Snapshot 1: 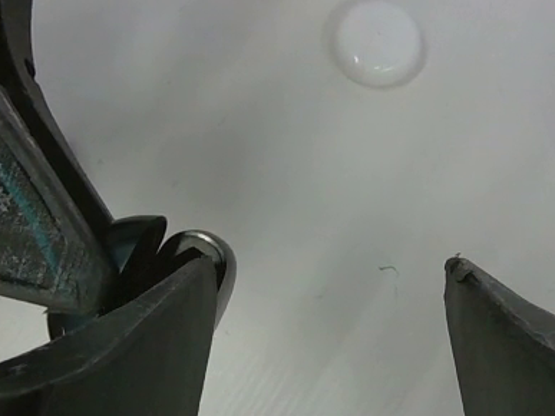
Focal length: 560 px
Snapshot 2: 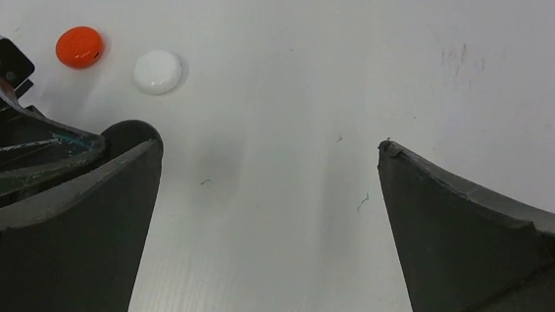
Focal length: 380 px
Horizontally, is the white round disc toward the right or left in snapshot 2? Left.
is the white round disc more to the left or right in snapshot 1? Right.
